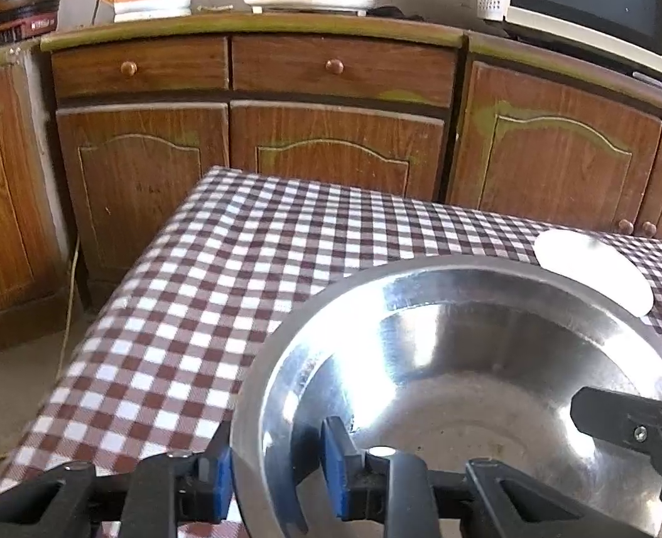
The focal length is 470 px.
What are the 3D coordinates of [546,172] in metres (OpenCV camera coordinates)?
(0.383, -0.177, 0.754)

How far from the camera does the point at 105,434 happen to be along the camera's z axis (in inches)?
11.39

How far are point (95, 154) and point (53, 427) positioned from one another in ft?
2.332

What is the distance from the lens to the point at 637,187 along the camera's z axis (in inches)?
28.69

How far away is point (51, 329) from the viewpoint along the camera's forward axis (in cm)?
99.8

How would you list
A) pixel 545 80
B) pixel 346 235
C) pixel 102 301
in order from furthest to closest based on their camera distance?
pixel 102 301
pixel 545 80
pixel 346 235

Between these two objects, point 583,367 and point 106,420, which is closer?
point 583,367

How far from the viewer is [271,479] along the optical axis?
119 millimetres

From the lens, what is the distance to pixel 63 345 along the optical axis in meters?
0.976

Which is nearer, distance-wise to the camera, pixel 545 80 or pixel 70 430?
pixel 70 430

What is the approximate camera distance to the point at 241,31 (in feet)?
2.318

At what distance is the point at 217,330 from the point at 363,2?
2.387ft

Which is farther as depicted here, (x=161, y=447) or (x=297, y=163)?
(x=297, y=163)

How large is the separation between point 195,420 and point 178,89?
25.71 inches

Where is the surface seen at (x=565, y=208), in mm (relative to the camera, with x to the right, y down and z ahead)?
(433, -120, 780)

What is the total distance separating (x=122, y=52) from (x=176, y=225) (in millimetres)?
439

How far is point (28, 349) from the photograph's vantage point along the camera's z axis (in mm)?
950

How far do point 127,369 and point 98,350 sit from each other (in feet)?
0.124

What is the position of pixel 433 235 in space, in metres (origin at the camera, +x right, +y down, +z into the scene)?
(0.131, -0.044, 0.586)

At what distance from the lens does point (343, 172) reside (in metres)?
0.823

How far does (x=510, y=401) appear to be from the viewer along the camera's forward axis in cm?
18.1

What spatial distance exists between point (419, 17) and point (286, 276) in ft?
3.030

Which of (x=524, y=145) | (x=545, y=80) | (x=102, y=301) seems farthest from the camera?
(x=102, y=301)
